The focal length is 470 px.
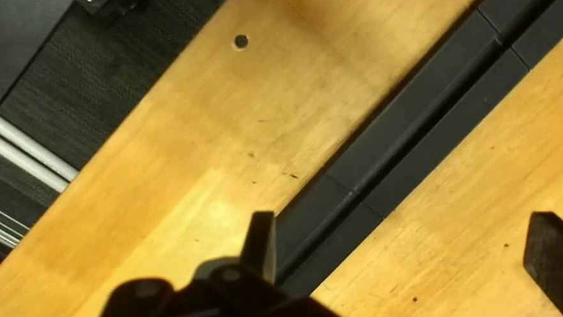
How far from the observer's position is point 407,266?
0.399m

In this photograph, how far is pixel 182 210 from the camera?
365 mm

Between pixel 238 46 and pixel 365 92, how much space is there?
0.315 ft

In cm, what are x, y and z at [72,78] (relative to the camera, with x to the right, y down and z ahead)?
(-47.2, -18.2, 110.6)

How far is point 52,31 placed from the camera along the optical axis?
42.1 centimetres

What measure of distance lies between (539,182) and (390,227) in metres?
0.130

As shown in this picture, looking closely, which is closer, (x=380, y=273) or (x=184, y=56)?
(x=184, y=56)

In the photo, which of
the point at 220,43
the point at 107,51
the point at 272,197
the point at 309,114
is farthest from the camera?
the point at 107,51

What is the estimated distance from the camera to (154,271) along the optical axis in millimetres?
384

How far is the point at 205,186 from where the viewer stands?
1.178ft

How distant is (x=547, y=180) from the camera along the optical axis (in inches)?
14.86

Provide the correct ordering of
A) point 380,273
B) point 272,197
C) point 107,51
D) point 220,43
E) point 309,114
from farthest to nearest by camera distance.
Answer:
1. point 107,51
2. point 380,273
3. point 272,197
4. point 309,114
5. point 220,43

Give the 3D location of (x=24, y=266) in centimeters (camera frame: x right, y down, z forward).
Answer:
(-19.6, 8.3, 37.5)

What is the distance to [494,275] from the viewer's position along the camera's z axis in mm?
409

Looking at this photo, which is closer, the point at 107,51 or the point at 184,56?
the point at 184,56

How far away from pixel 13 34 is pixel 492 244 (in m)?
0.450

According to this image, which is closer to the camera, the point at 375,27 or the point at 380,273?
the point at 375,27

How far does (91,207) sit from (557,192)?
0.375m

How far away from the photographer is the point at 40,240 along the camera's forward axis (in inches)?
14.45

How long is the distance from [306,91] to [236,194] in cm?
9.6

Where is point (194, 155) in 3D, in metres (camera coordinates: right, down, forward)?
(-0.063, -0.002, 0.349)

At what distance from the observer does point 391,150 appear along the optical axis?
35.4 cm
